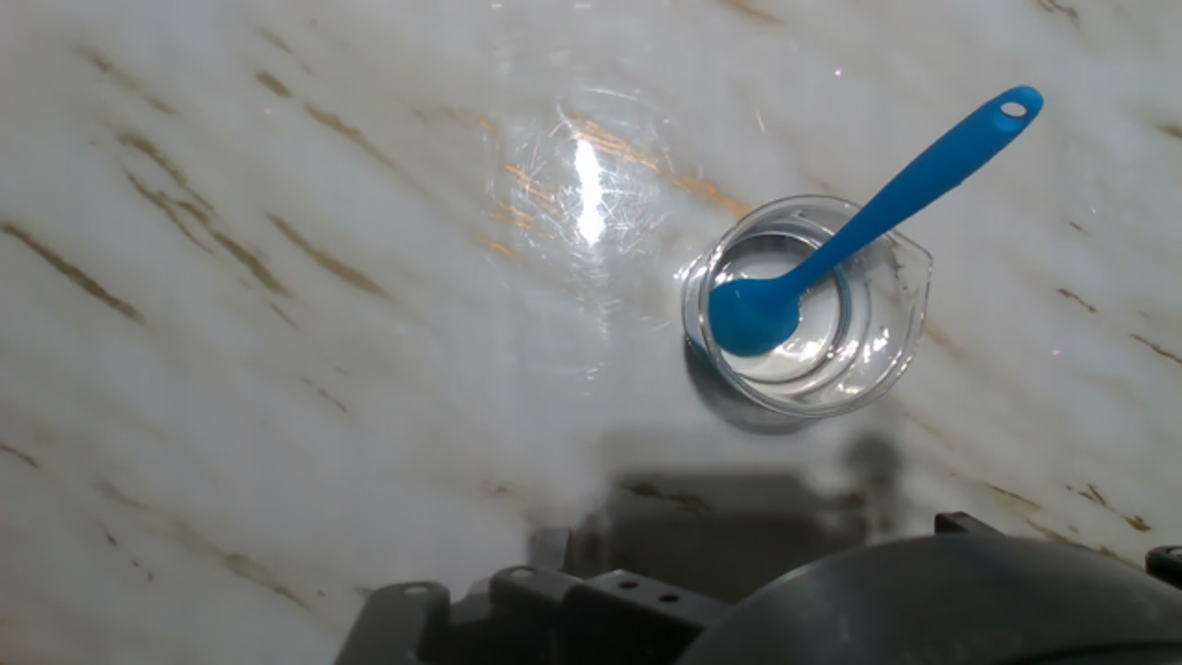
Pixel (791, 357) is 0.9 inches above the work surface.
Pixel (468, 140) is 0.0 inches above the work surface.
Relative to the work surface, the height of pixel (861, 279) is 1.6 inches.
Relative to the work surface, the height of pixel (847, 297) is 1.3 inches.
